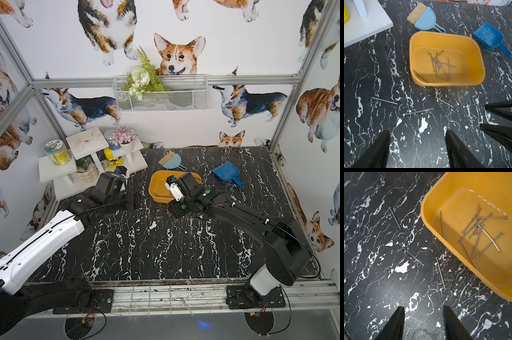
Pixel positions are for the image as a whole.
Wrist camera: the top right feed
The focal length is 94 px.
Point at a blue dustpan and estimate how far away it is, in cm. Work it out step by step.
Pixel: (489, 36)
Edge pixels: (480, 26), (509, 58)
Size in pixels = sqrt((509 - 480)^2 + (58 - 26)^2) = 43 px
Physical size: about 18.6 cm
Depth = focal length * physical size / size in pixels = 94 * 18.6 / 43 = 40.7 cm
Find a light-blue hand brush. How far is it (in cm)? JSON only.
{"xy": [423, 18], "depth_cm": 38.0}
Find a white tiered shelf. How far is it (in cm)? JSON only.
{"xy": [345, 33], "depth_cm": 28.7}
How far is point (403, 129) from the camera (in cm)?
26.9
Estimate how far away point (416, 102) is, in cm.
29.7
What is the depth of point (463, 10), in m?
0.454
